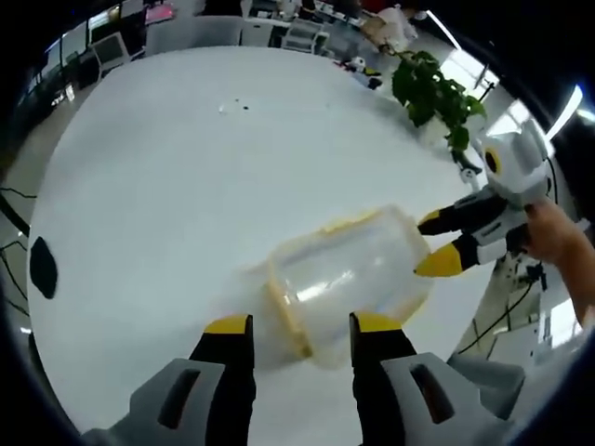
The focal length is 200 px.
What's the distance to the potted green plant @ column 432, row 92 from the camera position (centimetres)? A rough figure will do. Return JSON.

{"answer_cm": 39}

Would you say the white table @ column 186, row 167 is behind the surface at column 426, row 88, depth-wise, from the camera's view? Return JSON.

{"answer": false}

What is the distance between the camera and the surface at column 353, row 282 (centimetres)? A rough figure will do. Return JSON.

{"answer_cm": 23}

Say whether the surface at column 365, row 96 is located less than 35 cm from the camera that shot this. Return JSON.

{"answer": false}

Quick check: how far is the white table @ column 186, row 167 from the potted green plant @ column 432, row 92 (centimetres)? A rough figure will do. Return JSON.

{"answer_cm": 65}

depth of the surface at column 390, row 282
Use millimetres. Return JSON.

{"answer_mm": 250}

